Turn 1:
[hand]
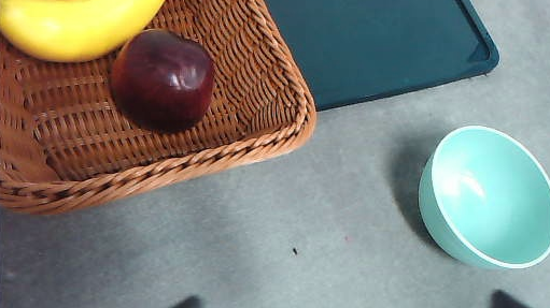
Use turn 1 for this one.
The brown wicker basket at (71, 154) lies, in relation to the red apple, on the left side of it in the image.
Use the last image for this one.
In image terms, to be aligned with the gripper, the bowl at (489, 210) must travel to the left.
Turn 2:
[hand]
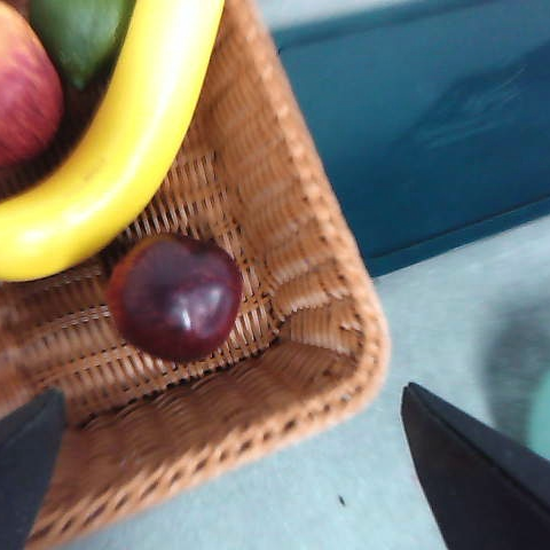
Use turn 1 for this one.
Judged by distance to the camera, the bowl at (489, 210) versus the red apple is farther.
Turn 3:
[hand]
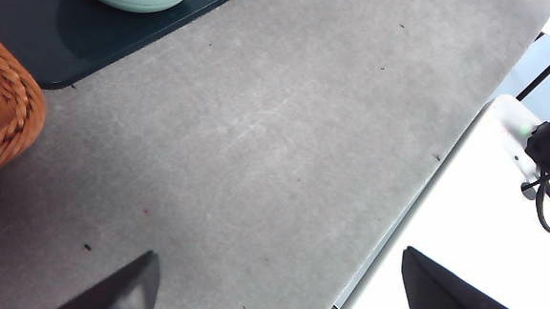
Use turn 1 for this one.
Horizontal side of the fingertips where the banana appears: left
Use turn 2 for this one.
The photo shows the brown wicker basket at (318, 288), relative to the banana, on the right.
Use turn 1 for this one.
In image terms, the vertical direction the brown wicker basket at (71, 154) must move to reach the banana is up.
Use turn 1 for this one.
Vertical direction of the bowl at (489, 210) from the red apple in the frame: down
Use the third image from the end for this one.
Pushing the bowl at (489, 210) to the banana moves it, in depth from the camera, closer
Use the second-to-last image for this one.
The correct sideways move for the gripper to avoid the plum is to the right.
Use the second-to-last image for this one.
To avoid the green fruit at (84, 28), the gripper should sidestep right.
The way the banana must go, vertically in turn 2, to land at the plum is down.
